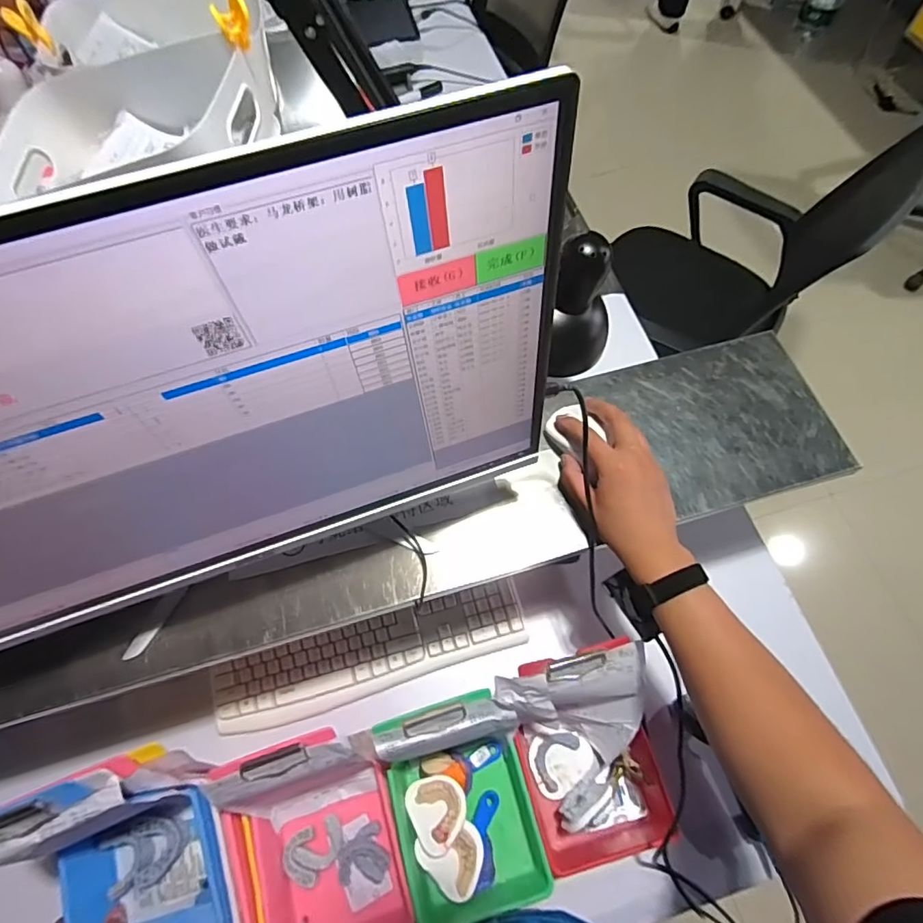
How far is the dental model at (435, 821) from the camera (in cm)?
61.1
